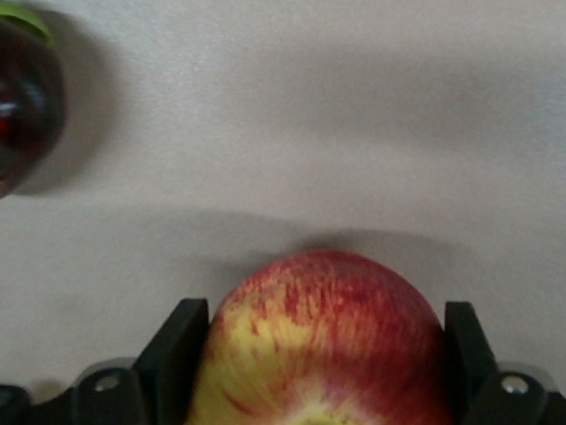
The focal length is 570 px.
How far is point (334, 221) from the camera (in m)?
0.198
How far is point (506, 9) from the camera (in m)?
0.193
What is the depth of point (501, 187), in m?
0.200
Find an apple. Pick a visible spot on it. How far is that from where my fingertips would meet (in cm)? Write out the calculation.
Where the fingertips would meet: pixel (325, 344), depth ≈ 16.4 cm
Apple: pixel (321, 373), depth ≈ 12.1 cm
Forward = object depth − fingertip depth = 12.1 − 16.4 = -4.3 cm
Right of the fingertips ≈ 0.2 cm
Down from the fingertips ≈ -1.0 cm
Total distance = √(forward² + right² + down²) = √((-4.3)² + 0.2² + (-1.0)²) = 4.4 cm
